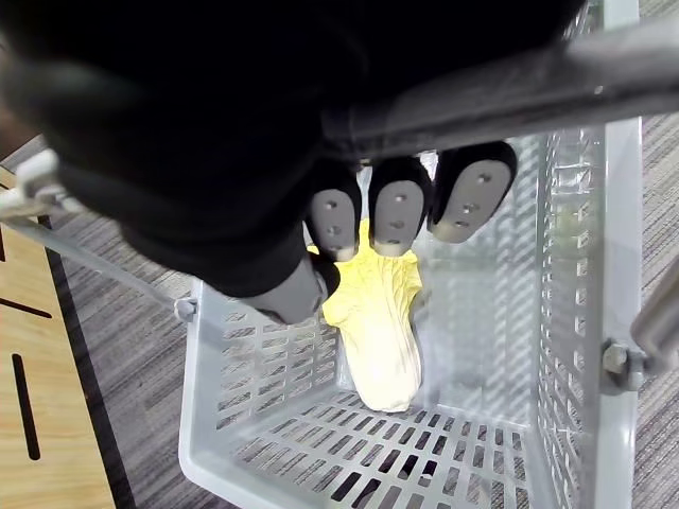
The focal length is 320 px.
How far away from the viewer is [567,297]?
188 millimetres

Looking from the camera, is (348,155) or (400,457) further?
(400,457)

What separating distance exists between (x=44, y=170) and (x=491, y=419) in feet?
1.170

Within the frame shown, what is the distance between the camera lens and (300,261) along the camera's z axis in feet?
0.287

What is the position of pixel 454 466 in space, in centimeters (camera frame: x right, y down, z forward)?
(9.0, 14.5, 23.2)

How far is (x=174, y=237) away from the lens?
61mm

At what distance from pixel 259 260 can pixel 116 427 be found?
92.1cm

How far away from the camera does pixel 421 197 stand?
3.43 inches

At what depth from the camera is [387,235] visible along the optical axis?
10.4 centimetres

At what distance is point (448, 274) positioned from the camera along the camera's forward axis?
0.329 metres

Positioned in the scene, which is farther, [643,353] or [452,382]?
[452,382]

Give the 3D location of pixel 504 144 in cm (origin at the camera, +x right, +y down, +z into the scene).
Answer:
(3.9, -2.8, 7.2)

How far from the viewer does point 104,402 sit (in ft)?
2.527

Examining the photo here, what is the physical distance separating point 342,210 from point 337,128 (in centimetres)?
3.0

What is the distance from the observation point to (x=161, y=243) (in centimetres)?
6.3

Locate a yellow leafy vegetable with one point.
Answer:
(381, 339)

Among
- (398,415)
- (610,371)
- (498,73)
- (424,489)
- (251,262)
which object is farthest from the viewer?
(398,415)
